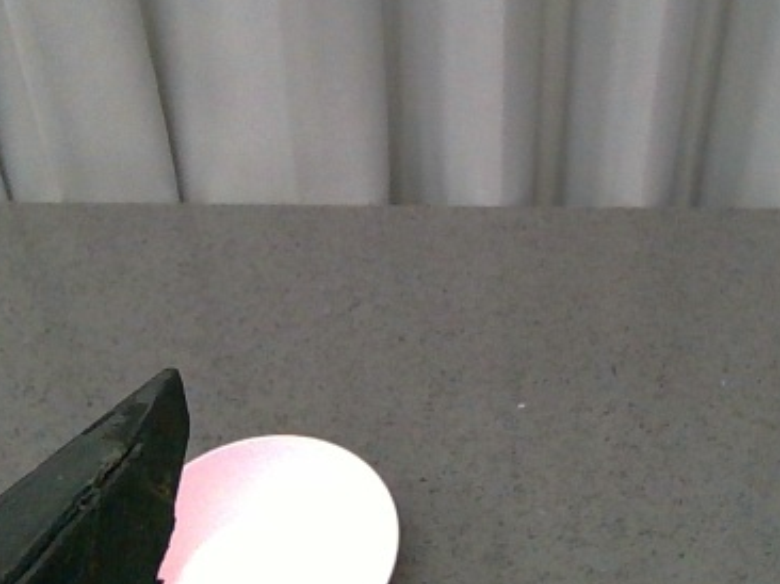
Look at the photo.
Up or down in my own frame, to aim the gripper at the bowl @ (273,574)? down
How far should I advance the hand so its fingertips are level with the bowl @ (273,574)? 0.185 m
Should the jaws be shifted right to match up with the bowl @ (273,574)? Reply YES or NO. NO
